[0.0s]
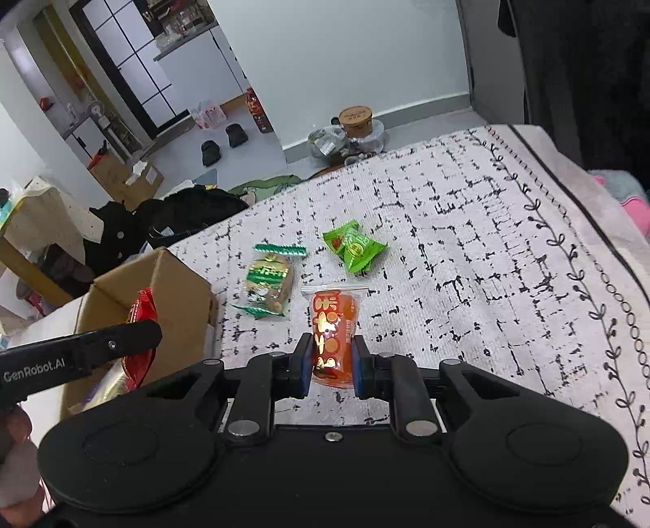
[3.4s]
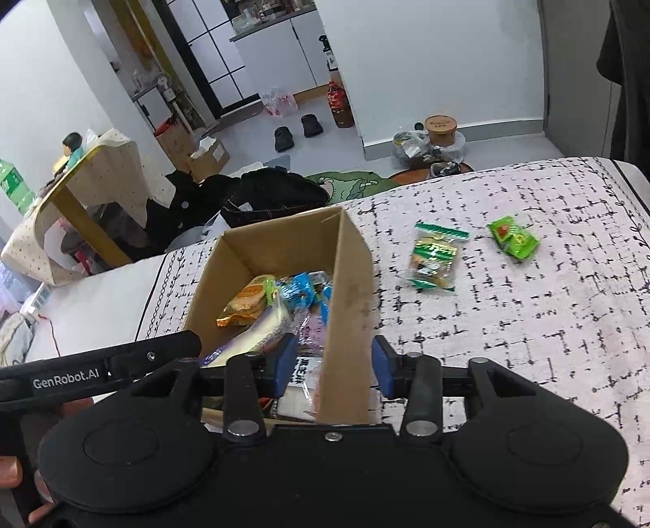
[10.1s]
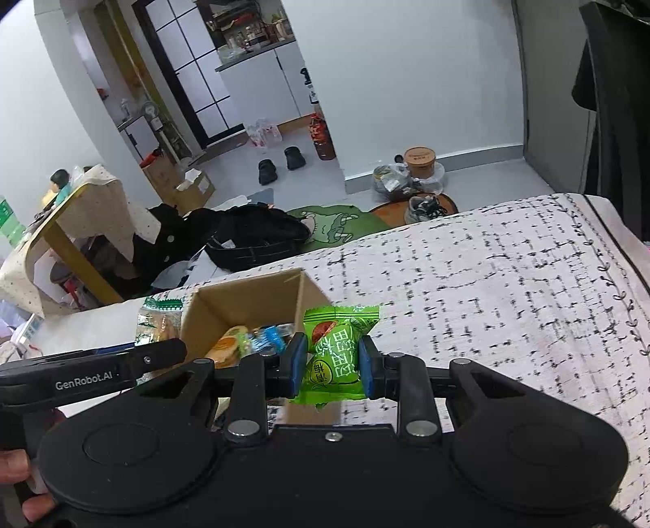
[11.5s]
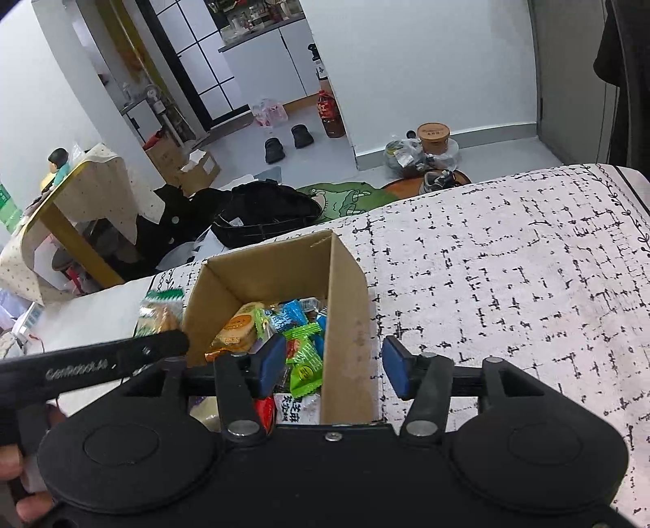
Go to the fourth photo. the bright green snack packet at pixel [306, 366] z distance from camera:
22.9 centimetres
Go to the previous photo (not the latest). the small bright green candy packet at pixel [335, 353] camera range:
12.9 centimetres
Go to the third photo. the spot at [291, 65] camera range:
195.6 centimetres
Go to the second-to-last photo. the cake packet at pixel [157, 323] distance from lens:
18.9 centimetres
